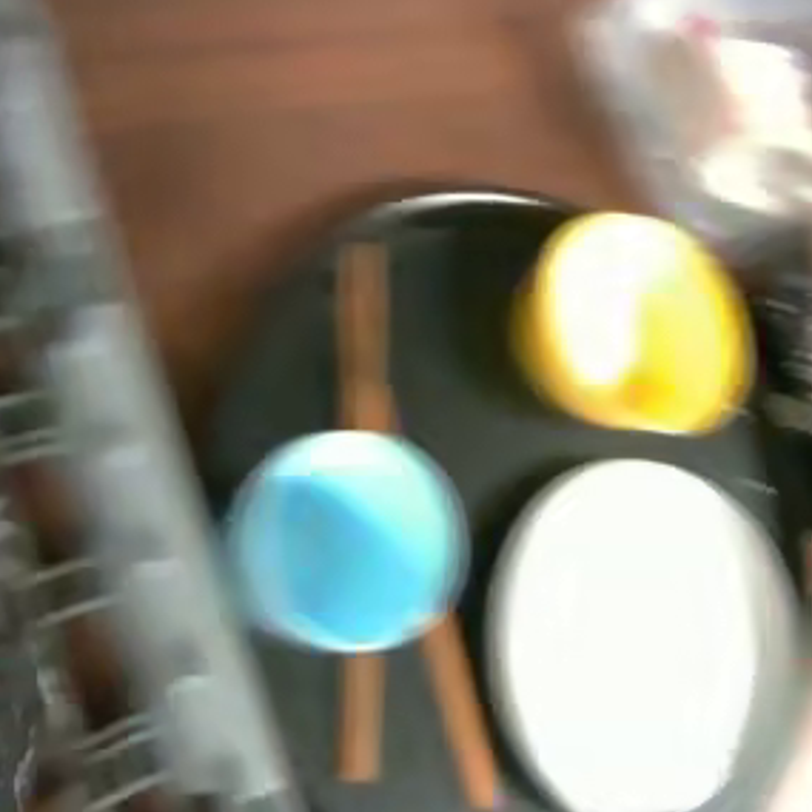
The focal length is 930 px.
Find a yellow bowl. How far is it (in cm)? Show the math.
Pixel: (636, 337)
Edge pixels: (633, 217), (633, 428)
Size in the image = 428 − 217 = 211 px
Actual size ≈ 11.4 cm
Depth = focal length × actual size / size in the image = 930 × 11.4 / 211 = 50.2 cm
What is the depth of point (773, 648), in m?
0.517
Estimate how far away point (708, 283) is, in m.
0.524
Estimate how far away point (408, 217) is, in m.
0.472
